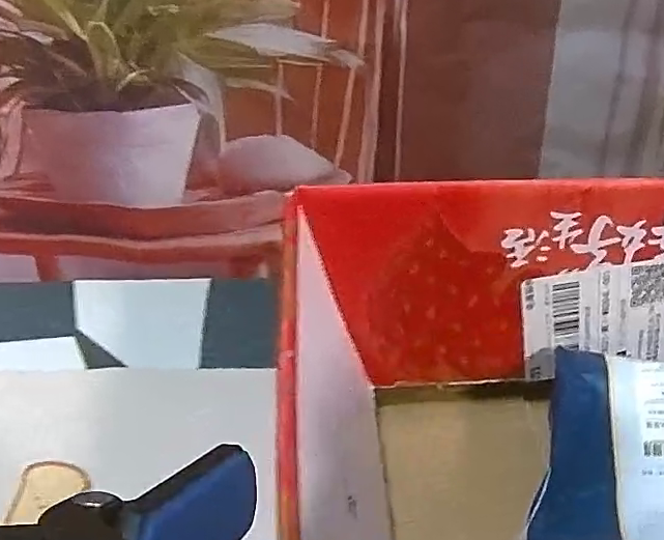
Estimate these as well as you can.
Find out if the point at [77, 179] is farther than 900 mm from the camera
no
Between the red box located at [404, 287] and the point at [422, 178], which is nearer the lens?
red box located at [404, 287]
What is the distance between the point at [160, 451] and the point at [659, 98], measured point to point? (Unit: mm) Leave out the unit.
413
The point at [466, 526] or the point at [392, 34]: which one is nearer the camera?
point at [466, 526]
Camera-to-point at [659, 98] range? (Unit: mm) Leave out the unit.
516
Report the depth value at the point at [160, 451]. (Unit: mm) Leave out the unit.
364
the depth at the point at [592, 261]? (Unit: mm) Leave out the unit.
328
